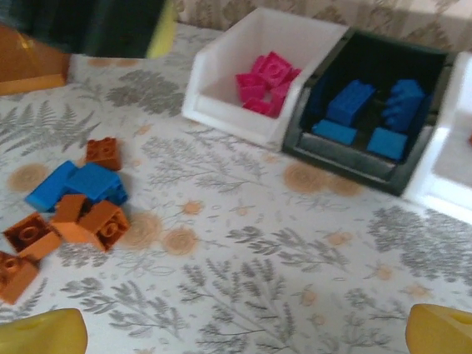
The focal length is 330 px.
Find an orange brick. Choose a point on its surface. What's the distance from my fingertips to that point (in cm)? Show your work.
Where the fingertips would meet: pixel (246, 323), depth ≈ 9.3 cm
Orange brick: pixel (105, 224), depth ≈ 27.7 cm
Forward = object depth − fingertip depth = 27.7 − 9.3 = 18.4 cm
Right of the fingertips ≈ -11.8 cm
Down from the fingertips ≈ -1.4 cm
Straight-line distance = √(forward² + right² + down²) = √(18.4² + (-11.8)² + (-1.4)²) = 21.9 cm
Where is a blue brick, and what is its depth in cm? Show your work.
Location: (50, 191)
Edges: (35, 208), (76, 167)
Span in the image = √((76 − 35)² + (208 − 167)²) = 58 px
True span ≈ 5.1 cm
Distance = focal length × true span ÷ span in the image = 330 × 5.1 ÷ 58 = 29.0 cm
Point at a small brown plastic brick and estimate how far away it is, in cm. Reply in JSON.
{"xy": [5, 276], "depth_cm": 25.0}
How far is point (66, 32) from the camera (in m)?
0.160
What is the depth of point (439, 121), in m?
0.272
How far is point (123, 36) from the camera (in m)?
0.174
